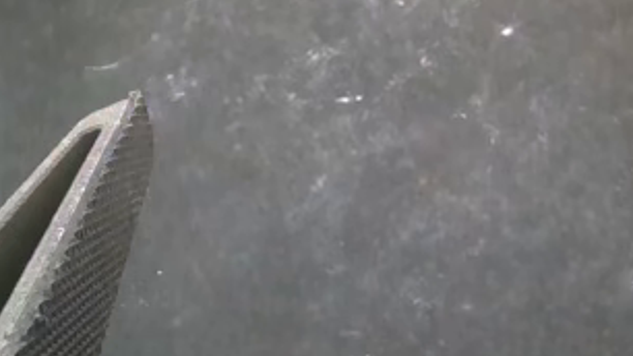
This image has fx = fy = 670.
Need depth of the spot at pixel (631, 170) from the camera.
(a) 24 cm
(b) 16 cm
a
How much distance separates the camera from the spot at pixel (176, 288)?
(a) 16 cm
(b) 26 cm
b
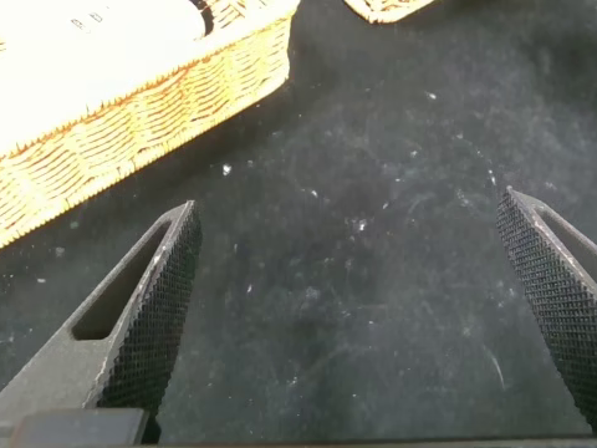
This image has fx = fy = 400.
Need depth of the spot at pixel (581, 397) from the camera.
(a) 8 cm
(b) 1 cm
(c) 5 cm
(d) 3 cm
a
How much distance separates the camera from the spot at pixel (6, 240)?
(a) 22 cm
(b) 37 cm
a
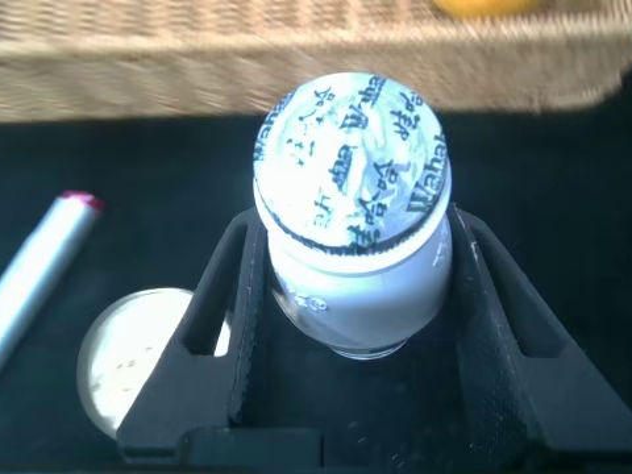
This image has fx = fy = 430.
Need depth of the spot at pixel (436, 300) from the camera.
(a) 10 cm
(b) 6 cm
a
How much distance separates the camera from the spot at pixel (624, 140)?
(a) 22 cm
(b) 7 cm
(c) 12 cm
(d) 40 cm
a
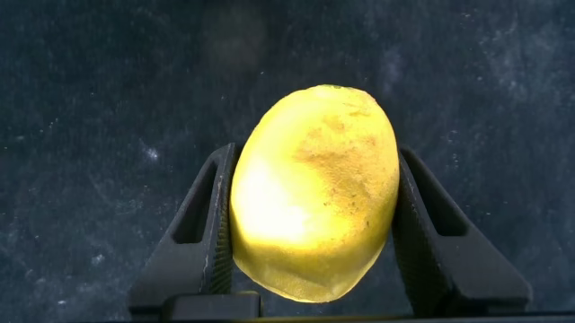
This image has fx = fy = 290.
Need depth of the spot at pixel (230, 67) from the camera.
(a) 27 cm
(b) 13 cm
b
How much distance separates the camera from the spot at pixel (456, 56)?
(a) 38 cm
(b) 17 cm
b
